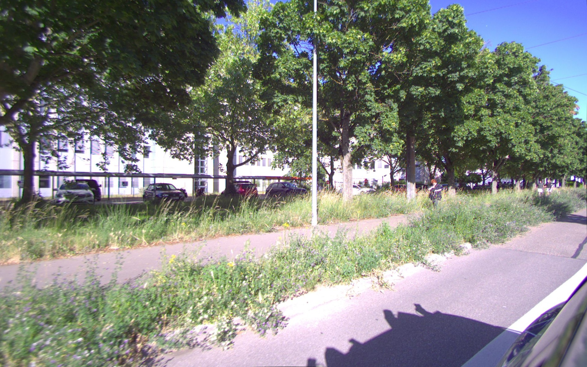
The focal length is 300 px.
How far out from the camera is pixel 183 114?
17.5 metres

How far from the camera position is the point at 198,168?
55044mm

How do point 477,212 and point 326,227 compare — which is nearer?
point 477,212

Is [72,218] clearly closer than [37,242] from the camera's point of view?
No

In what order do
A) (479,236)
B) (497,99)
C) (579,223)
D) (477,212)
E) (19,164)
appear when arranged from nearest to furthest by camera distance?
1. (479,236)
2. (477,212)
3. (579,223)
4. (497,99)
5. (19,164)

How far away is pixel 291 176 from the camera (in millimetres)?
41920

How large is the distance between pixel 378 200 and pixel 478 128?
12575 mm

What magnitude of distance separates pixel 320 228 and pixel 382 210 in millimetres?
4278

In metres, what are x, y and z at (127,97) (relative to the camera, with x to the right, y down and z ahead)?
(-3.76, -1.84, 7.06)

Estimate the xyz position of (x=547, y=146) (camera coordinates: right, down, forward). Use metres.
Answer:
(24.25, -3.08, 28.49)

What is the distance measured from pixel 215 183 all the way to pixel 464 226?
166 ft

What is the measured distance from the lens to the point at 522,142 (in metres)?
16.7

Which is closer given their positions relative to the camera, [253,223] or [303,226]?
[253,223]

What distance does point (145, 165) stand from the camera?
4691 centimetres

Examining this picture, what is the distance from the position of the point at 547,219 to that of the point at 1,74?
16.7 meters

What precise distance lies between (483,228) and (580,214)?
1168 cm

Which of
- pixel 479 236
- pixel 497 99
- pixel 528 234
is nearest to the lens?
pixel 479 236

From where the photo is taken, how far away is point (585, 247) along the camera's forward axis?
7.03 meters

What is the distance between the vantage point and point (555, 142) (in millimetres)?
27588

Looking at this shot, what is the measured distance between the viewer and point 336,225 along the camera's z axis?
9303mm

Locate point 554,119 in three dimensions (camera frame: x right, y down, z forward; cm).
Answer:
(2454, -541, 2812)

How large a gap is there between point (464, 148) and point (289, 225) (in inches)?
581

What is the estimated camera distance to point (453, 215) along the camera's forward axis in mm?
8293
